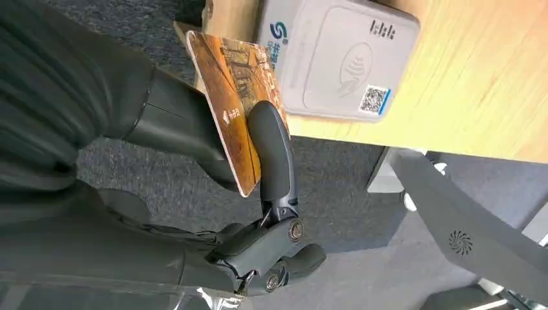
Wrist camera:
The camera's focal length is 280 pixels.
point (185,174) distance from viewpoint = 107.5 centimeters
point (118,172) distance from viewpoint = 96.8 centimeters
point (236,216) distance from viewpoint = 130.0 centimeters
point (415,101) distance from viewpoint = 28.3 centimeters
